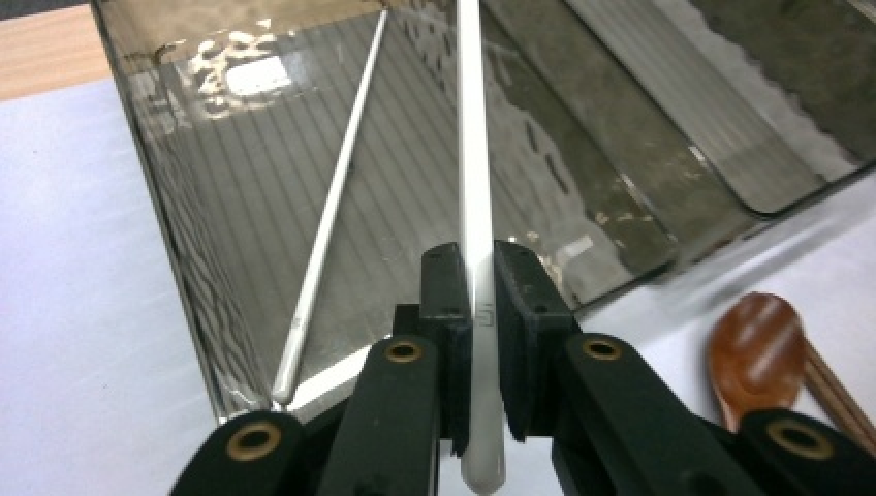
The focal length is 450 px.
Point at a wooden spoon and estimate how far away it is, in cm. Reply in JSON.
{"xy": [759, 342], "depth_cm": 20.5}
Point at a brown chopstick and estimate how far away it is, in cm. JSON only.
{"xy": [825, 387], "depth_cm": 21.3}
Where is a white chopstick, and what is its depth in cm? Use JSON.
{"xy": [290, 362], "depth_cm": 19.0}
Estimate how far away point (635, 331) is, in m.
0.220
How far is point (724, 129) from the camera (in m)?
0.283
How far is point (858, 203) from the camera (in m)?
0.270
